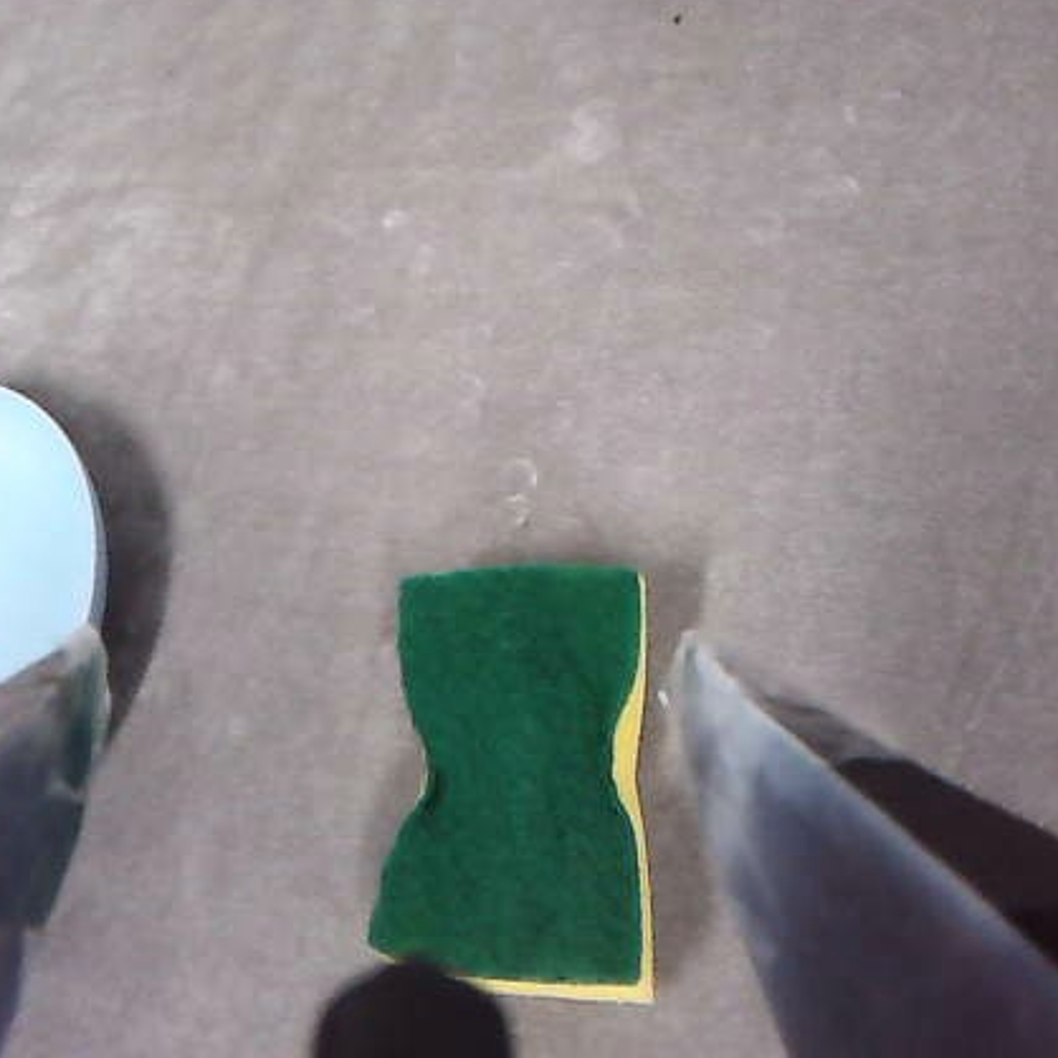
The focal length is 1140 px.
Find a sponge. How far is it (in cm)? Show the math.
Position in the image: (525, 770)
Edge pixels: (511, 565), (511, 993)
Size in the image = 993 - 565 = 428 px
True size ≈ 10.3 cm
Depth = focal length × true size / size in the image = 1140 × 10.3 / 428 = 27.4 cm
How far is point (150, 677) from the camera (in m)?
0.376
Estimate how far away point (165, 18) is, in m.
0.530
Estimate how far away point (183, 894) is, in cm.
33.9
